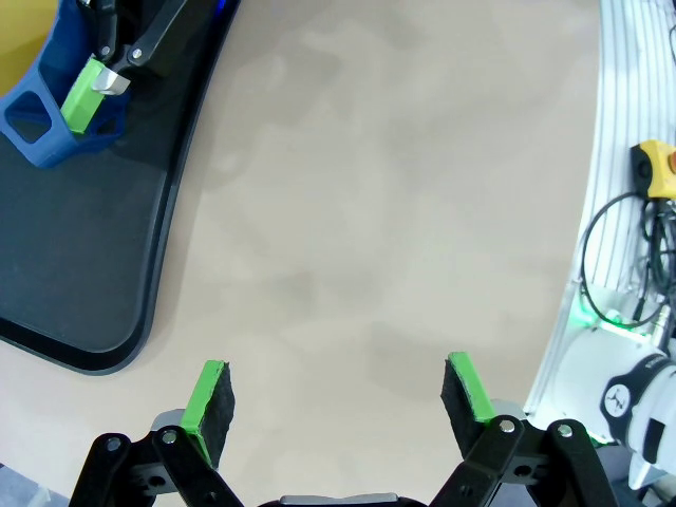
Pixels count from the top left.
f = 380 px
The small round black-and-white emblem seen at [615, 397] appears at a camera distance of 33.4 cm.
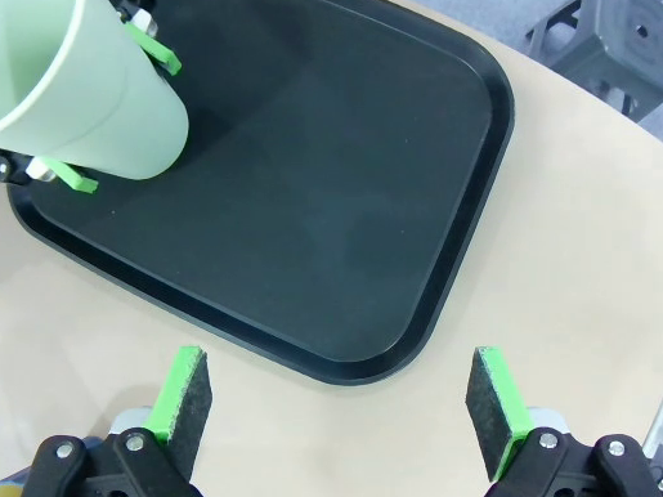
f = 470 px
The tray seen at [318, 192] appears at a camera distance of 31.7 cm.
